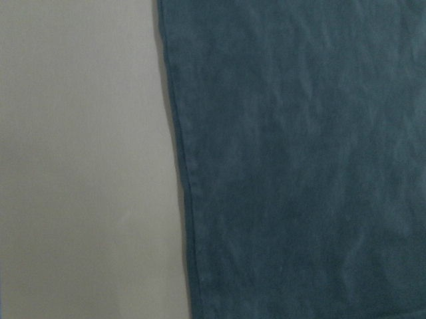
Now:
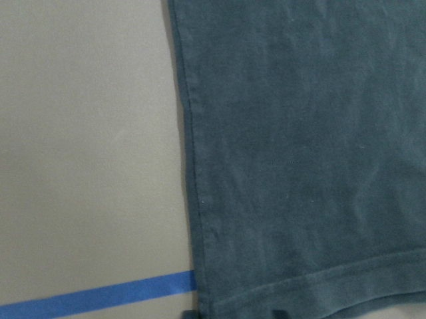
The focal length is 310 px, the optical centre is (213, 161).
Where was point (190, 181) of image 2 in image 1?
[190, 258]
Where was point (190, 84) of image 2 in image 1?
[190, 168]
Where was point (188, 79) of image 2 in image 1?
[187, 163]
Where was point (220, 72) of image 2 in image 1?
[217, 154]
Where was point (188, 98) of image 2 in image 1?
[188, 180]
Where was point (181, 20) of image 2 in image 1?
[181, 108]
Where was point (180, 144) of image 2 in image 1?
[180, 224]
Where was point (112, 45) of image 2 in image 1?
[120, 135]
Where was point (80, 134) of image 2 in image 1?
[90, 219]
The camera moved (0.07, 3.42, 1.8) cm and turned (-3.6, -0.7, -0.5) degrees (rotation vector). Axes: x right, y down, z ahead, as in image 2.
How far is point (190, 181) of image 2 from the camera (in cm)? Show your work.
Same point in image 1: (190, 258)
Lens distortion: small
With the camera's turn undone = (190, 258) rotated by (3.6, 0.7, 0.5) degrees = (193, 237)
Disparity in y = 237 − 181 = 56 px
Pixels from centre = 237 − 161 = 76 px
Depth = (focal length × move down − pixels from centre × move ahead) / disparity = (310 × 3.42 − 76 × 1.8) / 56 = (1060.2 − 136.8) / 56 = 923.4 / 56 = 16.5 cm
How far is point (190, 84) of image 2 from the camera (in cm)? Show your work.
Same point in image 1: (190, 168)
Lens distortion: small
With the camera's turn undone = (190, 168) rotated by (3.6, 0.7, 0.5) degrees = (194, 148)
Disparity in y = 148 − 84 = 64 px
Pixels from centre = 148 − 161 = -13 px
Depth = (focal length × move down − pixels from centre × move ahead) / disparity = (310 × 3.42 − (-13) × 1.8) / 64 = (1060.2 − (-23.4)) / 64 = 1083.6 / 64 = 16.9 cm
